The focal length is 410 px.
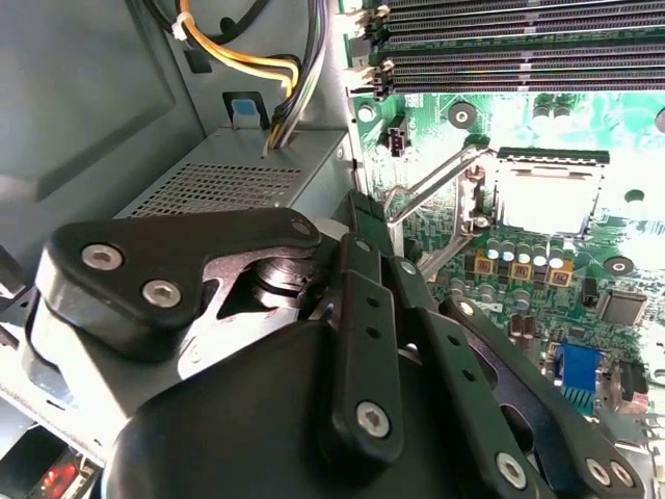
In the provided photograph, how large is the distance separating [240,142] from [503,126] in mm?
134

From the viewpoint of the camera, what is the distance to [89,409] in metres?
0.068

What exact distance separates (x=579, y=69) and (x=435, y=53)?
0.168ft

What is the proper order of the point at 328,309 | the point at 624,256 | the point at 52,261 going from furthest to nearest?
the point at 624,256 > the point at 328,309 > the point at 52,261

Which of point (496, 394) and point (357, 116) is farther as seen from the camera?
point (357, 116)

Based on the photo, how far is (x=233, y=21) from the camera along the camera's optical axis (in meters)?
0.198

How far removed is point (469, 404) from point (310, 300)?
53 mm

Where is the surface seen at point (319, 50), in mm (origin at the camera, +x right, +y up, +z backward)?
(-5, 83, -172)

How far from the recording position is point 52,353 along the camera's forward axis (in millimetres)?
75

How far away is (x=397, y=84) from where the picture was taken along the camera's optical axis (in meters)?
0.173

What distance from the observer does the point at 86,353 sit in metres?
0.068

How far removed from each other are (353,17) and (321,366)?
0.419 feet

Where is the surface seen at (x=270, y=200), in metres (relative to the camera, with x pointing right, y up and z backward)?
(-0.026, 0.020, -0.176)

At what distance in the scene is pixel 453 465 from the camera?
0.230 feet

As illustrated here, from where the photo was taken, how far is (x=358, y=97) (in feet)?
0.617

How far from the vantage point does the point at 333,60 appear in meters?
0.191

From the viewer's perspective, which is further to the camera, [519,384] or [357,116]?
[357,116]

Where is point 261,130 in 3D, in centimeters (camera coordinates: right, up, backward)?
(-4.0, 6.6, -23.4)

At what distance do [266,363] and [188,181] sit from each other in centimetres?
15.4

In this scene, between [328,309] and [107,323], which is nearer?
[107,323]

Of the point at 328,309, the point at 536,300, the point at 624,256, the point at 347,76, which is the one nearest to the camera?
the point at 328,309

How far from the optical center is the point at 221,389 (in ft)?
0.213

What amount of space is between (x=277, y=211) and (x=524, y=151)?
0.119 m
